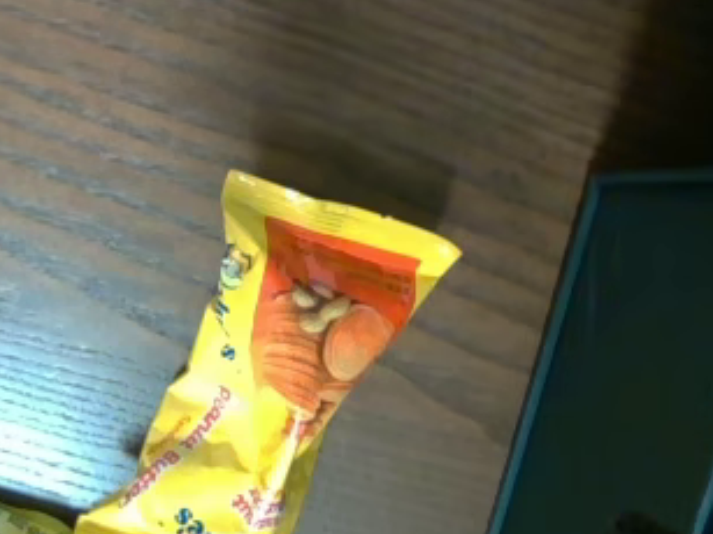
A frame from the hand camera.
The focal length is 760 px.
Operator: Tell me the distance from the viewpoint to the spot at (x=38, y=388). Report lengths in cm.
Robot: 21.5
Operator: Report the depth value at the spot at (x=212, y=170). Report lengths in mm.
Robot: 219
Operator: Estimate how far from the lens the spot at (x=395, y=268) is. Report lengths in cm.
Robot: 20.0
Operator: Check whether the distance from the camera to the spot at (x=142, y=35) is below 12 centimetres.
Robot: No.
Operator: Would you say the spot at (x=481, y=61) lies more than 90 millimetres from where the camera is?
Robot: Yes.
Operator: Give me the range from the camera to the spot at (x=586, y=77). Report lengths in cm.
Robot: 23.6
